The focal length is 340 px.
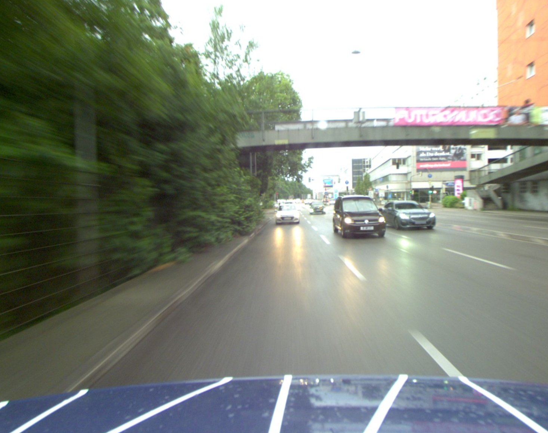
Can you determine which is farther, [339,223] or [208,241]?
[339,223]

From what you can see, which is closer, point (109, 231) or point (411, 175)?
point (109, 231)

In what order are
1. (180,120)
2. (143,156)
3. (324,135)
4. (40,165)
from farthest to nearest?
(324,135) → (180,120) → (143,156) → (40,165)

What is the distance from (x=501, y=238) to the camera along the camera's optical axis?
12.5 metres

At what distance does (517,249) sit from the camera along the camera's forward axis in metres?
9.85

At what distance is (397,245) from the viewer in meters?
11.8

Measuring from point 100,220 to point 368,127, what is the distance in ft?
57.3

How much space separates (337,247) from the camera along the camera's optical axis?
12025 mm

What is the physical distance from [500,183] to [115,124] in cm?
4306

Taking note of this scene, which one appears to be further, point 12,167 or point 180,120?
point 180,120

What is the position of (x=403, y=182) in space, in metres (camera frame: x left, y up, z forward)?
(-29.56, 7.80, 76.00)

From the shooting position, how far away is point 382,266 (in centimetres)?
838

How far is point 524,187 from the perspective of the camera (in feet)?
111

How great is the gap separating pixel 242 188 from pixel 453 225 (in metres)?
12.1

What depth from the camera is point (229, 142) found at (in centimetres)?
983

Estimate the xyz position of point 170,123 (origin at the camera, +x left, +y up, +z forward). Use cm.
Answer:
(205, 187, 685)

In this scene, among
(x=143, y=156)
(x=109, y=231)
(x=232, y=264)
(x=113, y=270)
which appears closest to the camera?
(x=109, y=231)

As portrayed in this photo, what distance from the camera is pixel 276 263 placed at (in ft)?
31.4

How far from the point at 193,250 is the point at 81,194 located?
507 centimetres

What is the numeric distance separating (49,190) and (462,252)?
10.1 meters

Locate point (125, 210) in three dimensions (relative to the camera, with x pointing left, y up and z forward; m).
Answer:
(2.79, 0.12, 6.56)

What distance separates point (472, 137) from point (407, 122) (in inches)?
143

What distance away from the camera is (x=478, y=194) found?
3810 cm
